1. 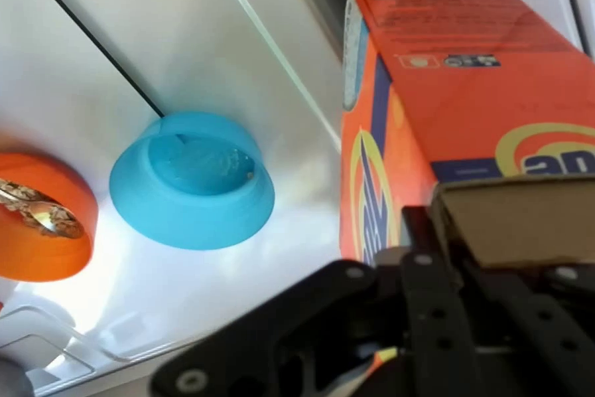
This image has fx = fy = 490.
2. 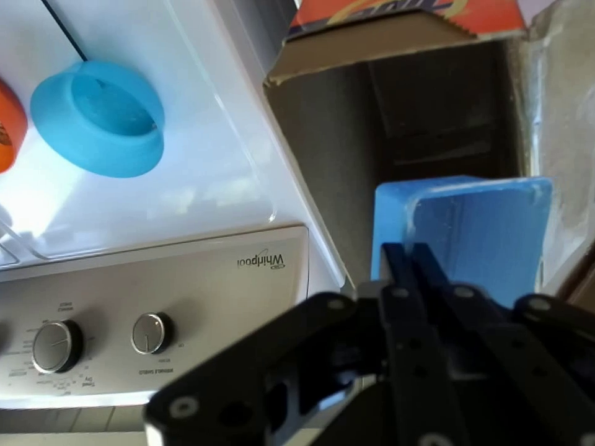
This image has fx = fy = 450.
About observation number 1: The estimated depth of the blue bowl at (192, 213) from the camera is 42 cm.
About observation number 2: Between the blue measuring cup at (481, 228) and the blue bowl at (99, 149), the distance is 43 cm.
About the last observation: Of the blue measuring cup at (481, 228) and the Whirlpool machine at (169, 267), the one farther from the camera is the Whirlpool machine.
